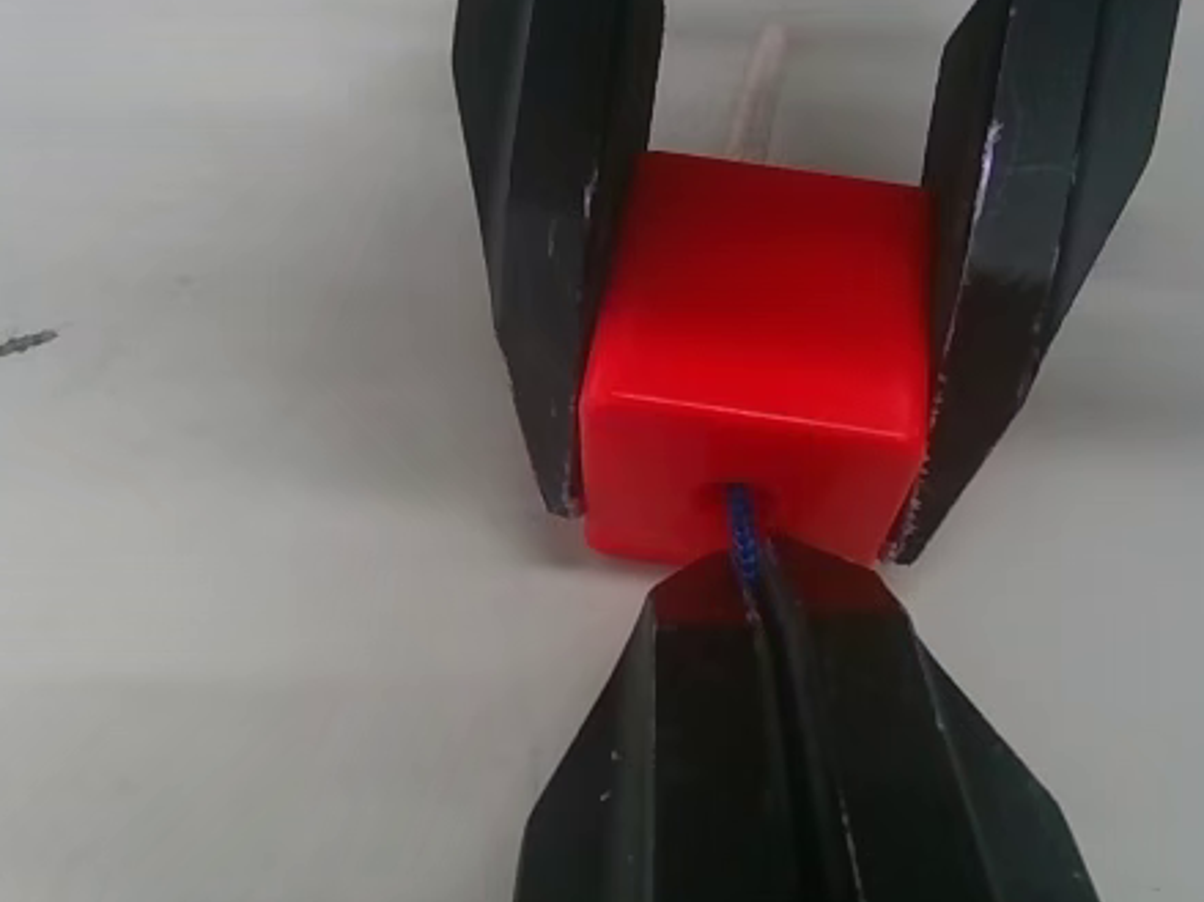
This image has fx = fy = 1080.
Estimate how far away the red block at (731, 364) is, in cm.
9.2
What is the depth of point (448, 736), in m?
0.11
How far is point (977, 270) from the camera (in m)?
0.09
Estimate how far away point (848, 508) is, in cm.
9.6
